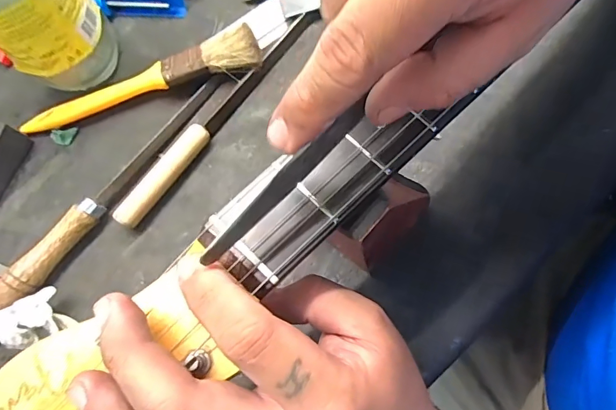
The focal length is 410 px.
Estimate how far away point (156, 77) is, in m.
0.30
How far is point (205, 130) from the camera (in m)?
0.31
